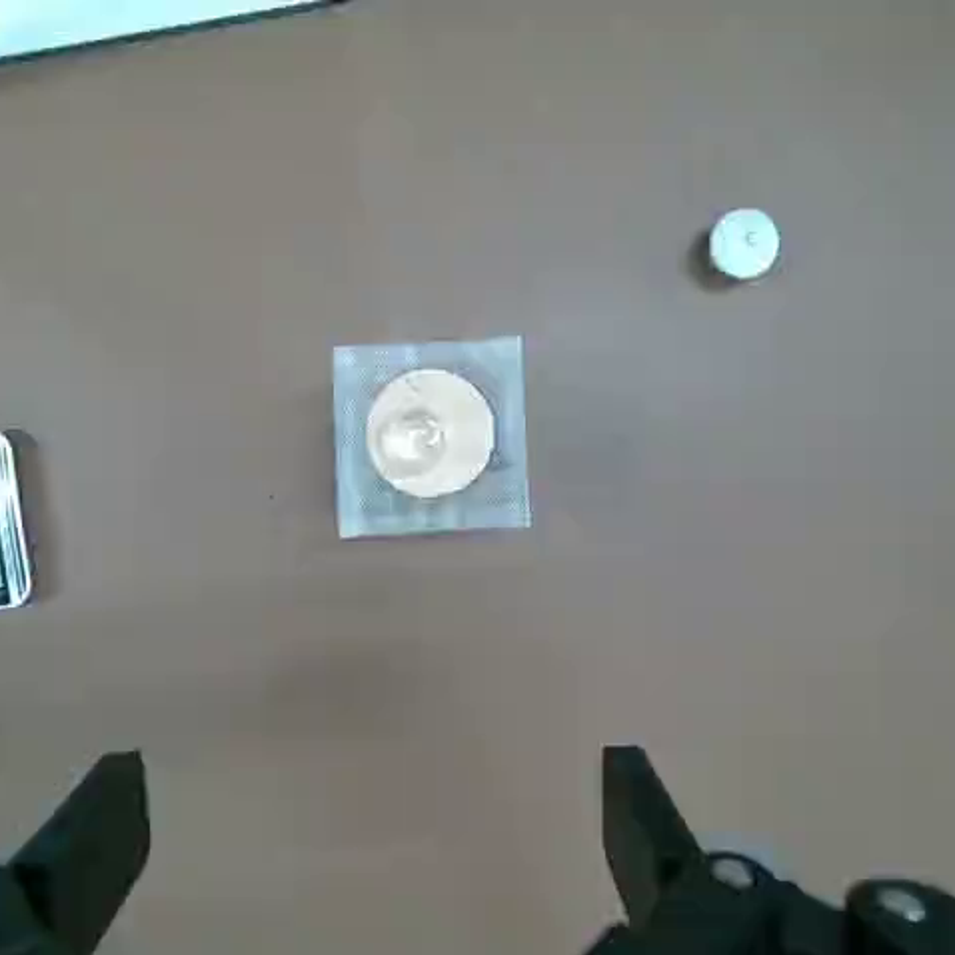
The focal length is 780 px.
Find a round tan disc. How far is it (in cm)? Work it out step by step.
Position in the image: (432, 430)
Endpoints: (366, 434), (494, 434)
Span in the image = 494 − 366 = 128 px
Real span ≈ 8.3 cm
Distance from the camera = focal length × real span ÷ span in the image = 780 × 8.3 ÷ 128 = 50.6 cm
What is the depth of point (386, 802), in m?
0.645
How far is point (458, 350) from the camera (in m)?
0.509
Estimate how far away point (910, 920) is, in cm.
8.7
